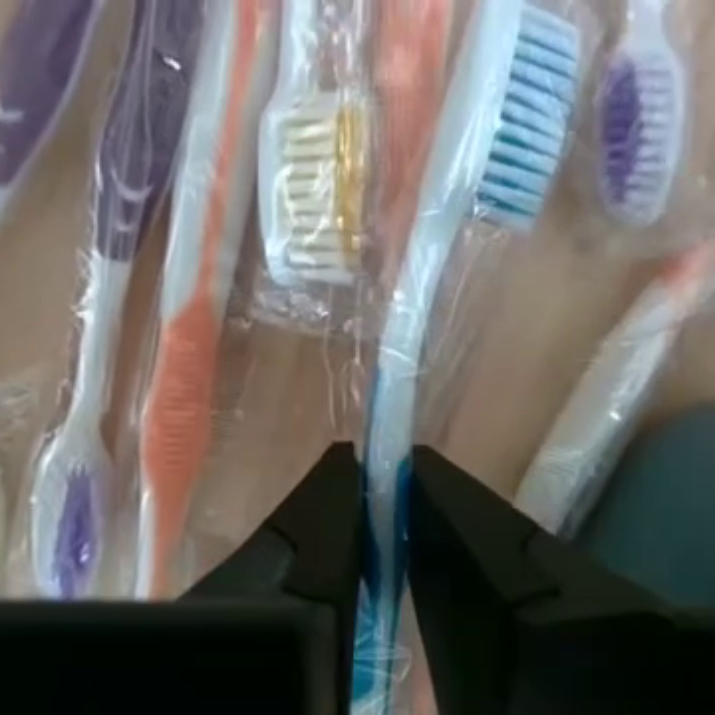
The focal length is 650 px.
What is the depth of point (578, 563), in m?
0.07
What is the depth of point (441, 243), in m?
0.10
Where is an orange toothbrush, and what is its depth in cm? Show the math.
Pixel: (235, 66)
Endpoints: (162, 290), (224, 301)
Apparent size = sqrt((224 - 162)^2 + (301 - 290)^2) = 63 px
Actual size: about 1.1 cm
Depth = focal length * actual size / apparent size = 650 * 1.1 / 63 = 11.3 cm
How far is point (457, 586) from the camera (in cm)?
7.5
